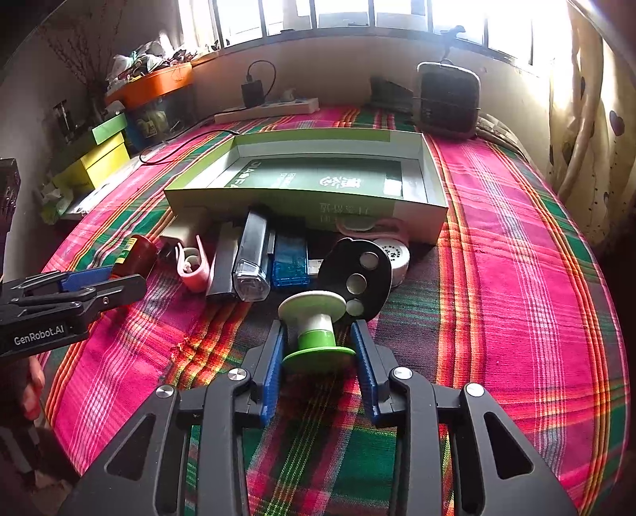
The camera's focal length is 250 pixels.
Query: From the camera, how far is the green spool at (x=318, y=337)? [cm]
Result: 10.3 cm from the camera.
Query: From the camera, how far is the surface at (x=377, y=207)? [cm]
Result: 15.6 cm from the camera.
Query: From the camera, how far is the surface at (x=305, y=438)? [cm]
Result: 9.3 cm from the camera.
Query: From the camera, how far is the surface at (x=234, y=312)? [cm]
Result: 14.4 cm from the camera.
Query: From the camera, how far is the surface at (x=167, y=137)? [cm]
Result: 52.2 cm from the camera.
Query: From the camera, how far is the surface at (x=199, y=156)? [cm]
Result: 34.9 cm from the camera.
